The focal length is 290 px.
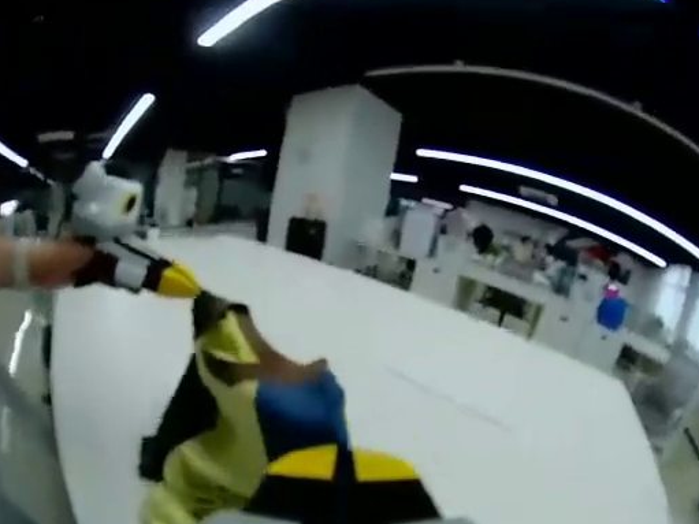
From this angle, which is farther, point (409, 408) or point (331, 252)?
point (331, 252)

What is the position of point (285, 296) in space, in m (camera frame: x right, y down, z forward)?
(-0.195, 0.102, 0.853)

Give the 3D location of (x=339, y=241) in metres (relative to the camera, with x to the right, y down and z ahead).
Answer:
(-0.101, -0.222, 3.098)

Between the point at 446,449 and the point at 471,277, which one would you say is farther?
the point at 471,277

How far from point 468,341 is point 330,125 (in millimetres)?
2796

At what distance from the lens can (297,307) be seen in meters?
0.783

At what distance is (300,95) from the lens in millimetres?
3104

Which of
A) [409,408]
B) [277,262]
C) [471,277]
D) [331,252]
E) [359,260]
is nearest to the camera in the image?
[409,408]

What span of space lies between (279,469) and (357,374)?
44.6 cm

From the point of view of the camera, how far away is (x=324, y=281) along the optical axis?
3.615ft

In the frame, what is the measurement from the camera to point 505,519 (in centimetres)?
20.1

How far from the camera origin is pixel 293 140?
3150 mm

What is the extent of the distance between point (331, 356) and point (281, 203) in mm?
2943

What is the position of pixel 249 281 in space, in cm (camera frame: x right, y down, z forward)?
(-34.0, 5.9, 93.9)

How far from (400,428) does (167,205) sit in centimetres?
574.4

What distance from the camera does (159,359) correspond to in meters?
0.405

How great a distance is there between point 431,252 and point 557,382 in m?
2.060

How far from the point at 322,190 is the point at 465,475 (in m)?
2.896

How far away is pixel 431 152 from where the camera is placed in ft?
16.154

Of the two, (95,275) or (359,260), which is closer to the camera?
(95,275)

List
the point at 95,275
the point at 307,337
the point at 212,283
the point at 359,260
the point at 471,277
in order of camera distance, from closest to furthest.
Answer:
the point at 95,275 → the point at 307,337 → the point at 212,283 → the point at 471,277 → the point at 359,260

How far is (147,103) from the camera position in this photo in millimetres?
2936

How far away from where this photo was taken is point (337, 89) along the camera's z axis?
2.833m
